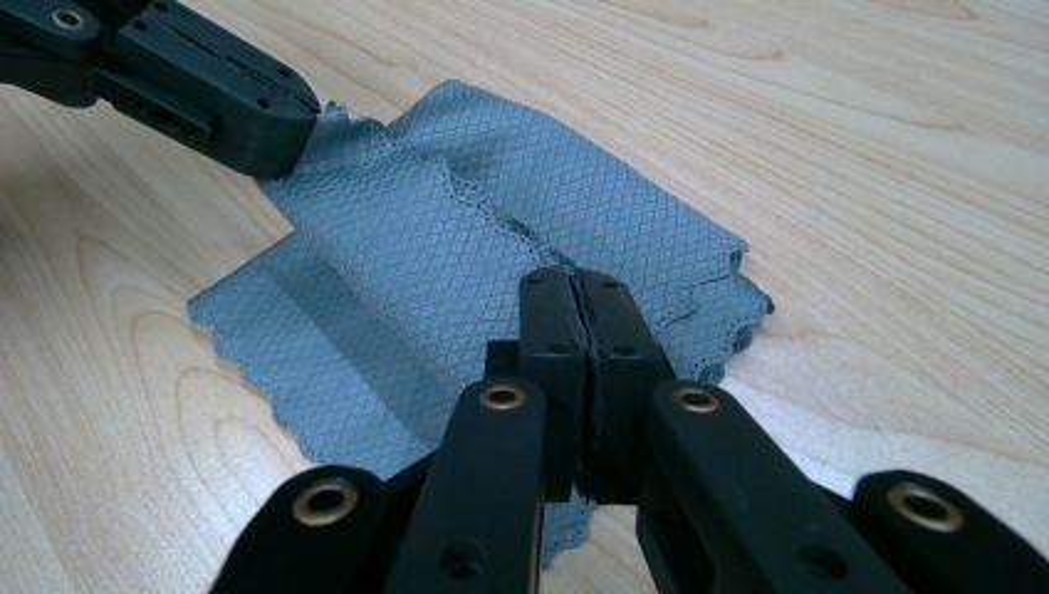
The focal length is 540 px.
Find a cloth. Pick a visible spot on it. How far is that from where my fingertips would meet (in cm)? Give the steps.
Where the fingertips would meet: pixel (566, 328), depth ≈ 11.2 cm
Cloth: pixel (461, 196), depth ≈ 11.9 cm
Ahead = object depth − fingertip depth = 11.9 − 11.2 = 0.7 cm
Right of the fingertips ≈ -2.3 cm
Down from the fingertips ≈ -2.9 cm
Straight-line distance = √(ahead² + right² + down²) = √(0.7² + (-2.3)² + (-2.9)²) = 3.8 cm
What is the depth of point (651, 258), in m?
0.13
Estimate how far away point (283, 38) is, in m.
0.24
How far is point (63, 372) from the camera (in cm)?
15.9
